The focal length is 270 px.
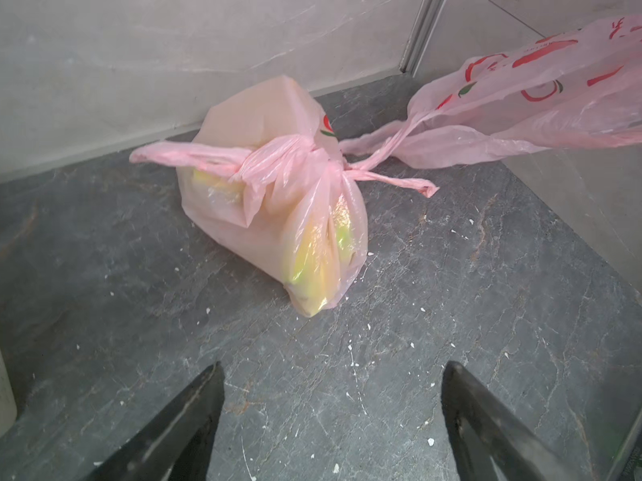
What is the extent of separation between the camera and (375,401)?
1.057 ft

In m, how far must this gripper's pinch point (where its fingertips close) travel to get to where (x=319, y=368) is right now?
0.253

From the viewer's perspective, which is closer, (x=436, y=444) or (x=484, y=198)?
(x=436, y=444)

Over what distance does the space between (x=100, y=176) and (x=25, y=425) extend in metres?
0.289

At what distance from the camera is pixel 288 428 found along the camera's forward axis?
0.988 feet

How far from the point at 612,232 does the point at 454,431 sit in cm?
66.6

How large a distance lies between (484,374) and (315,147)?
1.142 feet

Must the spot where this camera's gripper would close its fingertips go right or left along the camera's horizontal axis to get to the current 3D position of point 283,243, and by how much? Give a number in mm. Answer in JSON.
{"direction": "left", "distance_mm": 42}

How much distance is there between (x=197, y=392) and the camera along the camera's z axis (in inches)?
3.25

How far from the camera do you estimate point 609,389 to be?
36.6 centimetres

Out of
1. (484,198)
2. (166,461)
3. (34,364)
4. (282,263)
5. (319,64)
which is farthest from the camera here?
(319,64)

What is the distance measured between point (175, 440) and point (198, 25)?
0.491m

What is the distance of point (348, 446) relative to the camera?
300 mm

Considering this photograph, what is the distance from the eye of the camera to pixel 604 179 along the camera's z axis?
0.472 m

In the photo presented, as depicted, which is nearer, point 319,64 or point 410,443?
point 410,443

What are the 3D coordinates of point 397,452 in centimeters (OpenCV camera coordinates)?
(8.5, 22.0, 30.3)

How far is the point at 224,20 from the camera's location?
40.4 cm

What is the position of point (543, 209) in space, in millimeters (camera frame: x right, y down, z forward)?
(442, -58, 509)

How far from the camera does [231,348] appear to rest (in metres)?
0.329

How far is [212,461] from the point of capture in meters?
0.282

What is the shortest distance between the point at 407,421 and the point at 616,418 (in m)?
0.299

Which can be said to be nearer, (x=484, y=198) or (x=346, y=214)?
(x=346, y=214)

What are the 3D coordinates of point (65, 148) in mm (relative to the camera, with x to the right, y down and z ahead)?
(-387, -132, 423)

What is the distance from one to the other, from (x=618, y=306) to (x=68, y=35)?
885mm

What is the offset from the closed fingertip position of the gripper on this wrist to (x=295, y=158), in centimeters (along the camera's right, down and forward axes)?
(-3.0, -12.5, 17.7)

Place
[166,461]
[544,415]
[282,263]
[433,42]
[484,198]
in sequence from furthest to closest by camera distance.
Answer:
[433,42] → [484,198] → [544,415] → [282,263] → [166,461]

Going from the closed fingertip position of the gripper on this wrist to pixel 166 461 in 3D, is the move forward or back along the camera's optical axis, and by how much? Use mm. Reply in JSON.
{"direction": "back", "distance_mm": 28}
